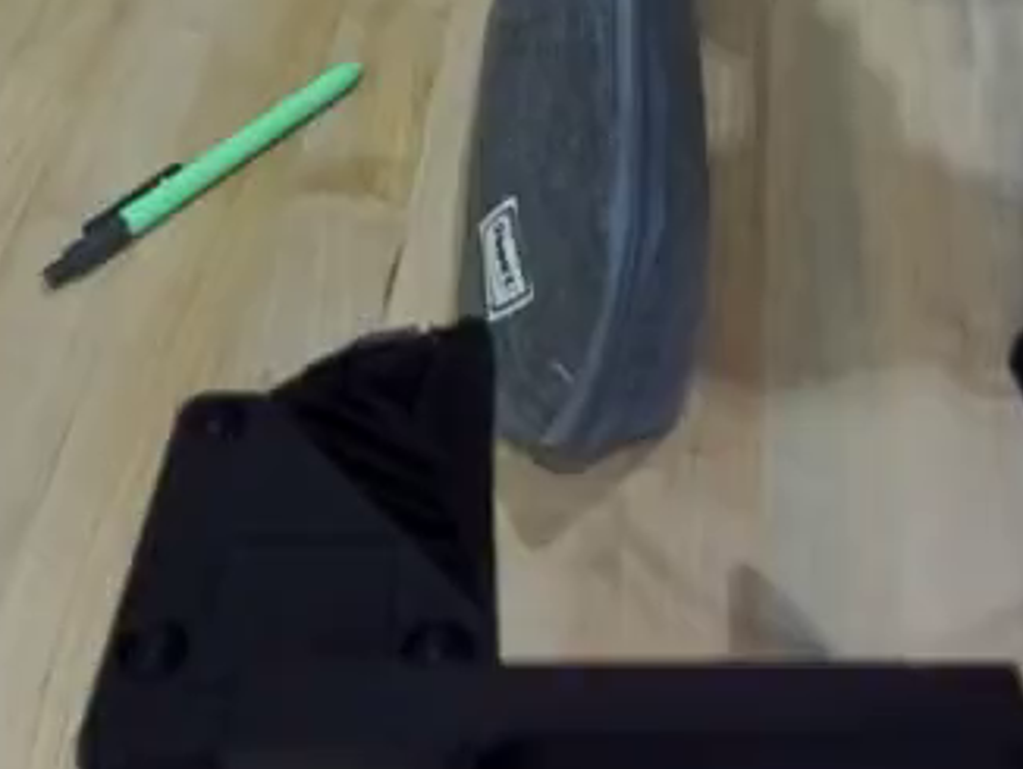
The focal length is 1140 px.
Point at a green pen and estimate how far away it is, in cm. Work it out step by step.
Location: (149, 205)
Opposite edges: (45, 275), (360, 74)
Size in the image = √((360 − 45)² + (275 − 74)²) = 374 px
Real size ≈ 14.2 cm
Distance from the camera = focal length × real size ÷ size in the image = 1140 × 14.2 ÷ 374 = 43.3 cm
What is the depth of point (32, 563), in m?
0.349
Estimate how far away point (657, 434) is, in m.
0.380
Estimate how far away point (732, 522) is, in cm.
37.5
